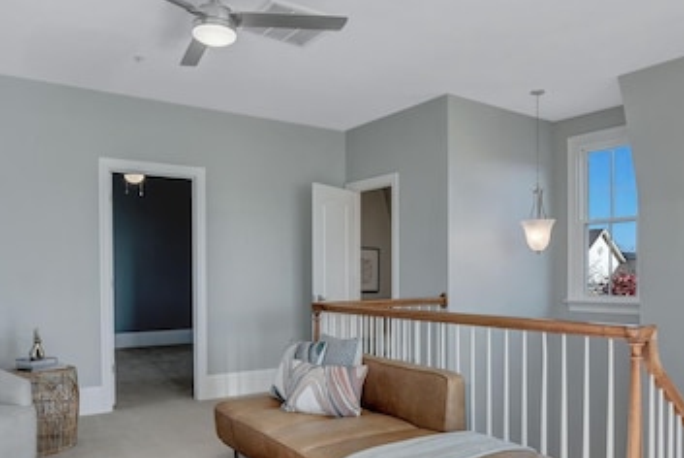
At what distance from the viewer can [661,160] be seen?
4612mm

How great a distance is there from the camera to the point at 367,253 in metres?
8.29

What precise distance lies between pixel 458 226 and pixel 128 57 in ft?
10.0

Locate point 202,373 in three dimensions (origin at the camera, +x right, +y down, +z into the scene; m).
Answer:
(-1.33, 1.39, 5.48)

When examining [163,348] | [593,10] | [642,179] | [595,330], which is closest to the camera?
[595,330]

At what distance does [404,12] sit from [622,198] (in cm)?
323

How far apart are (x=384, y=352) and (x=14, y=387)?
8.07ft

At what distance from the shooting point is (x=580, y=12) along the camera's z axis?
3721 millimetres

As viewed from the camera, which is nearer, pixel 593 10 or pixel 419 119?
pixel 593 10

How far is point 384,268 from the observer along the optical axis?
8527 mm

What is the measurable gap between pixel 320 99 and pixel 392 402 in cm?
318

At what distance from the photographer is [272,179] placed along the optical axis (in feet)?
20.0

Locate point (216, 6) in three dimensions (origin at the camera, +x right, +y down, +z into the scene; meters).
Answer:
(-0.64, -1.13, 3.09)

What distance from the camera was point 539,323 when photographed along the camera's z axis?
267cm

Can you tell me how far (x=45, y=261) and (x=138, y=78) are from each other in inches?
67.0

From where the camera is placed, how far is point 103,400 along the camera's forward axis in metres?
5.02

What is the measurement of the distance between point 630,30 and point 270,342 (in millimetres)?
4201

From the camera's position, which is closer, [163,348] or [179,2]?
[179,2]

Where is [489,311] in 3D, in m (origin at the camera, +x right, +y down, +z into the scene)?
(1.44, 0.81, 5.53)

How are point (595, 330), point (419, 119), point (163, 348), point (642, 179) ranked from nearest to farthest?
point (595, 330) → point (642, 179) → point (419, 119) → point (163, 348)

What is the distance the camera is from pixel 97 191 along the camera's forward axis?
515 cm

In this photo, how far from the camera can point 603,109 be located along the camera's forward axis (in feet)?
18.8

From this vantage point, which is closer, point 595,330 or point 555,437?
point 595,330
